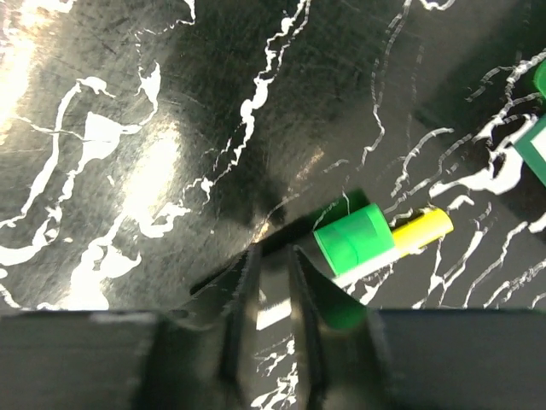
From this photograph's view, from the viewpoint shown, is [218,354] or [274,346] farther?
[274,346]

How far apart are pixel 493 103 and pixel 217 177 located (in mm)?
129

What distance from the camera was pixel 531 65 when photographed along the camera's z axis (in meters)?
0.145

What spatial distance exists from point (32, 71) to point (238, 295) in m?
0.108

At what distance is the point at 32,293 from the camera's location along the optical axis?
159mm

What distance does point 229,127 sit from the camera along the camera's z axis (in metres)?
0.138

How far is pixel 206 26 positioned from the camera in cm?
12.0

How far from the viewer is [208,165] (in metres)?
0.144

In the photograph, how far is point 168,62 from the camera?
0.404ft

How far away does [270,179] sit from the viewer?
0.497 ft

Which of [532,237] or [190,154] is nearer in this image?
[190,154]

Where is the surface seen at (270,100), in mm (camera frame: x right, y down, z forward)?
(-2, -44, 135)

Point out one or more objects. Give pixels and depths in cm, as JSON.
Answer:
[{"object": "green-capped pen", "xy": [354, 240], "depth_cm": 15.5}]

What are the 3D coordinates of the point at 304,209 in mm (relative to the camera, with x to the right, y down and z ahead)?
(14, 1, 162)

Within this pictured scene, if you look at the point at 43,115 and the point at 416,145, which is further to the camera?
the point at 416,145

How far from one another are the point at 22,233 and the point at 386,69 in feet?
0.561

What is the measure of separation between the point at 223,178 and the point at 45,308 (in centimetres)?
11.3

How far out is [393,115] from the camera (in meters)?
0.146
